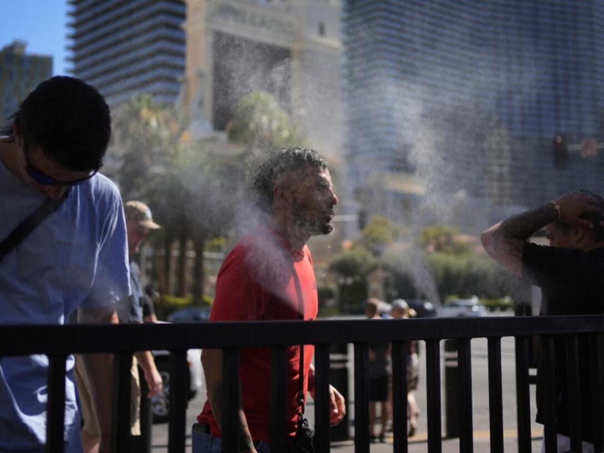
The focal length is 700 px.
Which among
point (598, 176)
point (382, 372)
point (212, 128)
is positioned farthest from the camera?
point (212, 128)

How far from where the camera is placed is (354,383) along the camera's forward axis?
187 cm

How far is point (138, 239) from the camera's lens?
4778 mm

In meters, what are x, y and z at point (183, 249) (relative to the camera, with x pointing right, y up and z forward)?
(-5.37, -1.06, 32.05)

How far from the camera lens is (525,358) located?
2163 mm

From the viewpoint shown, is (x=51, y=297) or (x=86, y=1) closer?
(x=51, y=297)

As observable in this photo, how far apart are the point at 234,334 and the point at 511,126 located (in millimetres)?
5107

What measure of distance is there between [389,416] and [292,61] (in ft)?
16.2

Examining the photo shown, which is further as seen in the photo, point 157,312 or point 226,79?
point 157,312

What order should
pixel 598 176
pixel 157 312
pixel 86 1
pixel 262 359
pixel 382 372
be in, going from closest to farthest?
pixel 262 359 < pixel 598 176 < pixel 382 372 < pixel 86 1 < pixel 157 312

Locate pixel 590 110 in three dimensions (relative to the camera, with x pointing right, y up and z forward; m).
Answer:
(1.85, 0.75, 4.52)

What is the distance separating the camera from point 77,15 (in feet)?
38.8

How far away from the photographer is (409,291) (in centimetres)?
4756

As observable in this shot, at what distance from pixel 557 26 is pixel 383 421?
4040 mm

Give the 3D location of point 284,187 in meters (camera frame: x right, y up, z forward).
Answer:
(-0.06, 0.13, 2.36)

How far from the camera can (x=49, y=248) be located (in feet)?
5.90

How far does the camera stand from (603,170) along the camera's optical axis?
184 inches

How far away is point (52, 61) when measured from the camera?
764cm

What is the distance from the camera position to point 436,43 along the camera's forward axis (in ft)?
20.6

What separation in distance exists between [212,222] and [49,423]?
20.1 metres

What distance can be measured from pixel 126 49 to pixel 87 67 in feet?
3.80

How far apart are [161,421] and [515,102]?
5.52m

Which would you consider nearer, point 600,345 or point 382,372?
point 600,345
